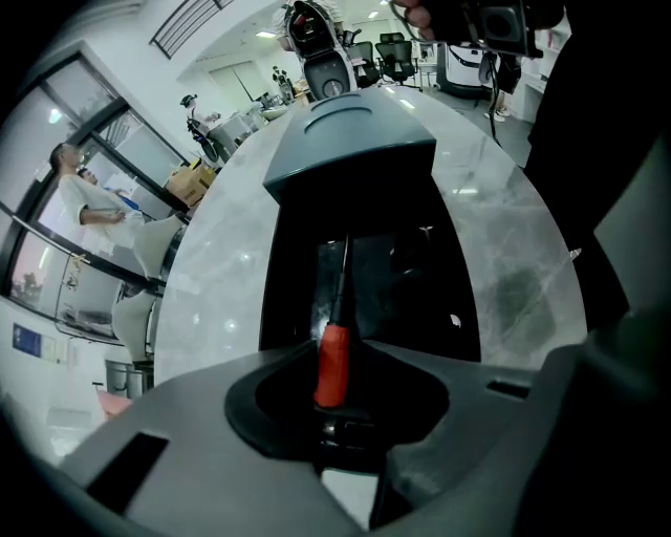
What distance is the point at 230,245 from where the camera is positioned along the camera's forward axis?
0.743 ft

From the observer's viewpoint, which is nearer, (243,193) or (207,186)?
(243,193)

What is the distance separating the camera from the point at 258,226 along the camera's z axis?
0.219 metres

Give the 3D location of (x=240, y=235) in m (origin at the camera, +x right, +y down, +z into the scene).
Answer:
(-0.148, -0.050, 0.226)

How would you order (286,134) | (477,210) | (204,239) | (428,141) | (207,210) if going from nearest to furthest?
(428,141) → (477,210) → (286,134) → (204,239) → (207,210)

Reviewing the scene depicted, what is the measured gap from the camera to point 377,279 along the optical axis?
0.137m

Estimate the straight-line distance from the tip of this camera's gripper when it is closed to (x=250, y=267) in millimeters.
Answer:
153

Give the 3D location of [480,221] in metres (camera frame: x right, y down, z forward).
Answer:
(0.140, -0.044, 0.119)

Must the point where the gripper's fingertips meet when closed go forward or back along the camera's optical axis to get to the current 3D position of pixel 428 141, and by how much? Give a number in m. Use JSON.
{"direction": "back", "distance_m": 0.023}

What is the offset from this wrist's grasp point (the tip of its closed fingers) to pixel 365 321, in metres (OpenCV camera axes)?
(0.018, -0.007, 0.022)

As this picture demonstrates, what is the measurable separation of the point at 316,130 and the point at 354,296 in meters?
0.176

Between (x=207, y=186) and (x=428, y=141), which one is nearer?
(x=428, y=141)

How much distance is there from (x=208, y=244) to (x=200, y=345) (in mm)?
182

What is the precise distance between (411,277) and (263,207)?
23.2 centimetres

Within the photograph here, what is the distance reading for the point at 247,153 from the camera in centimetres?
39.0

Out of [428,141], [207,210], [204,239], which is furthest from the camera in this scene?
[207,210]

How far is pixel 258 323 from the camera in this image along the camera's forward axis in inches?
6.25

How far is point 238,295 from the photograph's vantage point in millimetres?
182

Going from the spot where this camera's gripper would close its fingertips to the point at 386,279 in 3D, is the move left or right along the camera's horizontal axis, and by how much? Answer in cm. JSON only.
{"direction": "right", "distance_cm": 3.7}

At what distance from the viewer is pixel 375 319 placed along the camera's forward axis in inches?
5.09

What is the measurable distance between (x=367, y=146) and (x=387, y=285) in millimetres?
113

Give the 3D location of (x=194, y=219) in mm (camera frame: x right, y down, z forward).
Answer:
(-382, -129, 340)

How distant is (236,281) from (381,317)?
0.183 meters

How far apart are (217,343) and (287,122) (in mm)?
619

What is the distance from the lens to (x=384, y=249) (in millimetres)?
145

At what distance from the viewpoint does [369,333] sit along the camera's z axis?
0.133 metres

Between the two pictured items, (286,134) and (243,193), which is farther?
(243,193)
